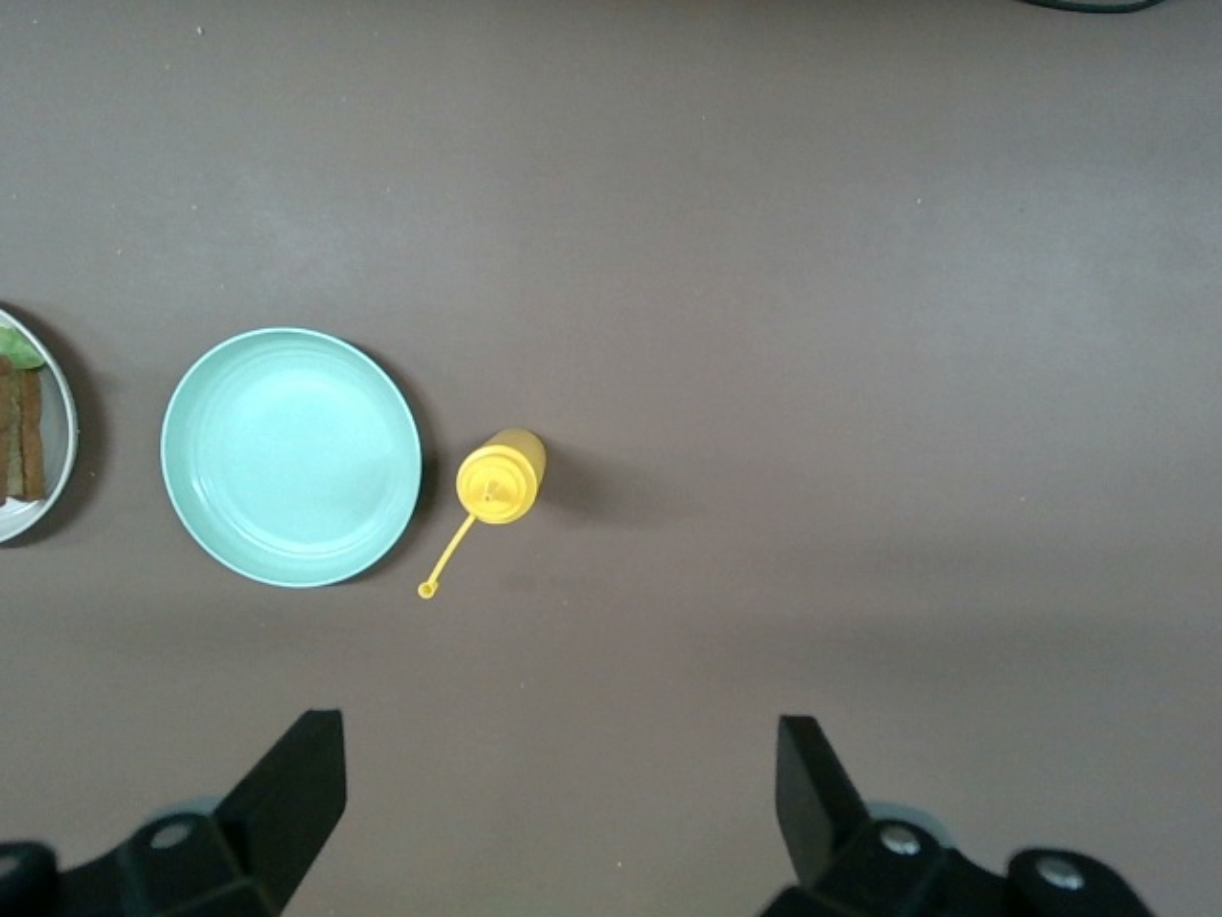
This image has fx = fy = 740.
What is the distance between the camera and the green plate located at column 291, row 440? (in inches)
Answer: 23
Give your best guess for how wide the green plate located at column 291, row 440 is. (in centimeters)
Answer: 20
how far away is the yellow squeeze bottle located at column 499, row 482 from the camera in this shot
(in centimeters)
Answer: 43
